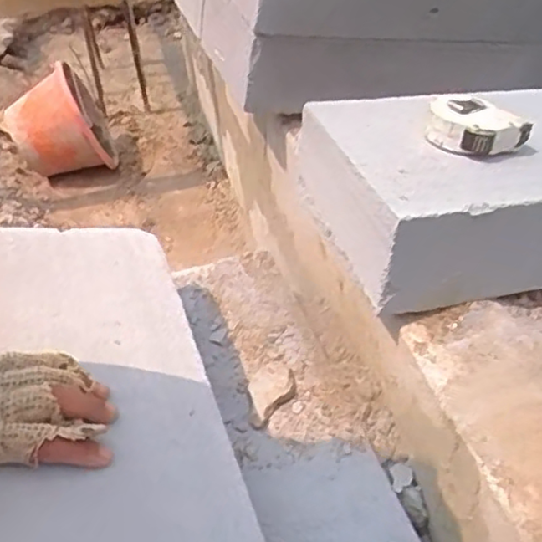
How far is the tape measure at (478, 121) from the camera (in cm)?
56.6
